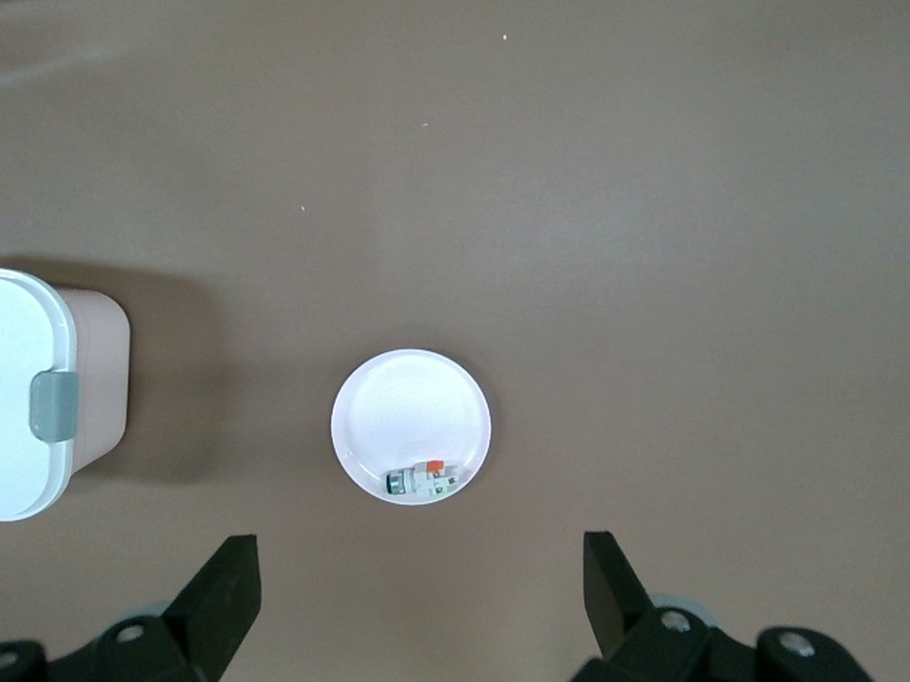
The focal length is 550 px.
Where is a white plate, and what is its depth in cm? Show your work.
Pixel: (408, 408)
Edge pixels: (332, 427), (489, 427)
Apparent size = 489 - 332 = 157 px
True size: about 18.1 cm
Distance = focal length * true size / apparent size = 550 * 18.1 / 157 = 63.4 cm
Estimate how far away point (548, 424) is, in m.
0.647
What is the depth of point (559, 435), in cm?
64.8
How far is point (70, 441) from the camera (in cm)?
51.1
